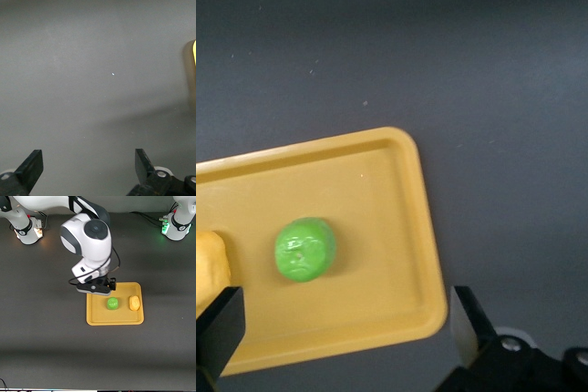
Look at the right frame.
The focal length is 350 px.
<question>the apple at (x=304, y=247), width
(Unit: cm) A rough figure will do. Format: JSON</question>
<answer>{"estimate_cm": 7}</answer>
<question>As seen in the photo, which lies farther from the camera: the tray at (x=371, y=183) or the apple at (x=304, y=247)? Format: JSON</question>
<answer>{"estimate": "tray"}</answer>
